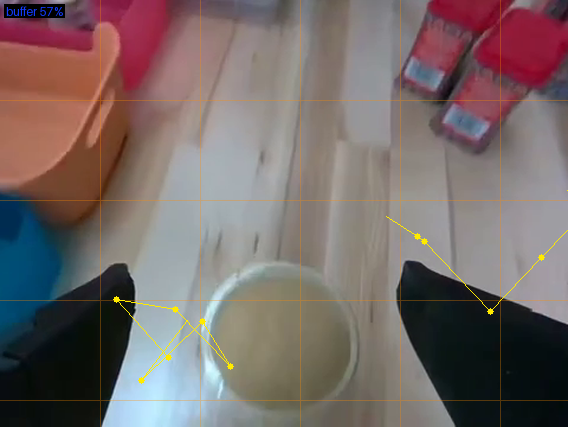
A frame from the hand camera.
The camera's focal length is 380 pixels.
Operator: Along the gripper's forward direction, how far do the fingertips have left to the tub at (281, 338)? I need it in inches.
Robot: 0.7 in
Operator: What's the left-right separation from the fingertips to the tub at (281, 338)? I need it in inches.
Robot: 0.3 in right
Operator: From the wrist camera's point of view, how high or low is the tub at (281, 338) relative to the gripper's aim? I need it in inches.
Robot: 1.3 in down
